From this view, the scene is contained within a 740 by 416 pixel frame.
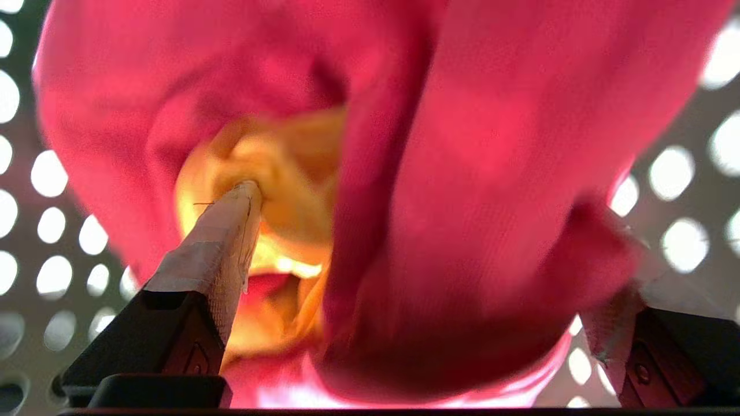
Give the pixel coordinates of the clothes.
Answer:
[463,173]

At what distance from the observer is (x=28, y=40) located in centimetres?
16.5

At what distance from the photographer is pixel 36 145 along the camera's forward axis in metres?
0.172
